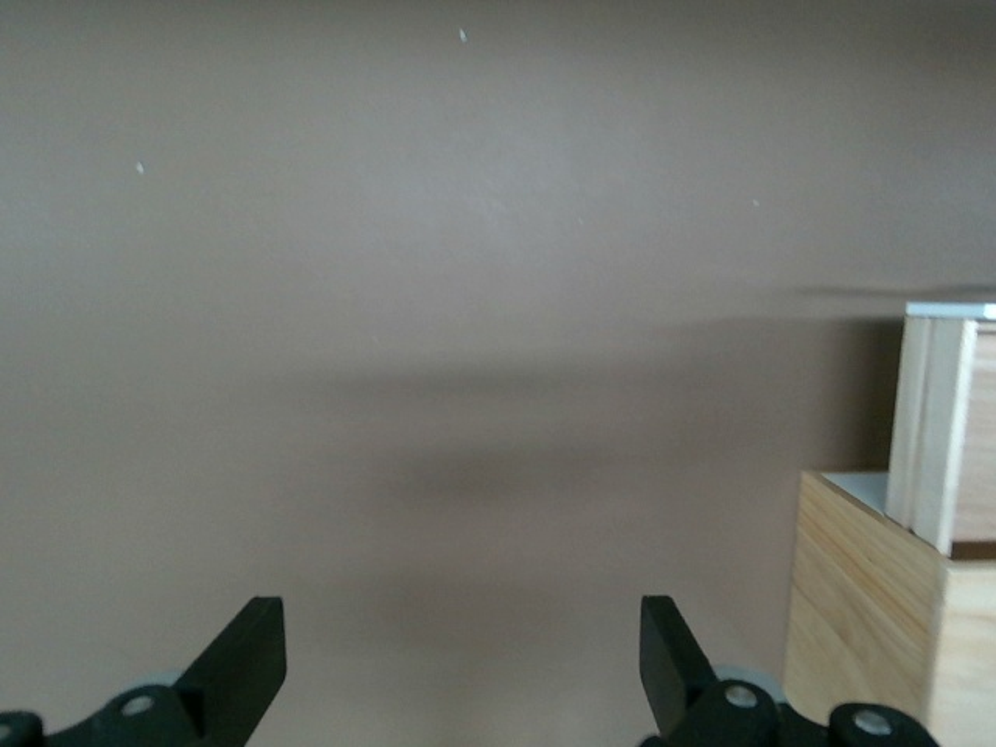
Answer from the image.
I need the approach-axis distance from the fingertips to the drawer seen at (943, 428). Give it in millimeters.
Estimated 288 millimeters.
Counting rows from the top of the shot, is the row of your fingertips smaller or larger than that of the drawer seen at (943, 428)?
The row number is larger for the fingertips.
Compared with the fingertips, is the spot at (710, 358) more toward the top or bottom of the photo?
The spot at (710, 358) is closer to the top edge than the fingertips.
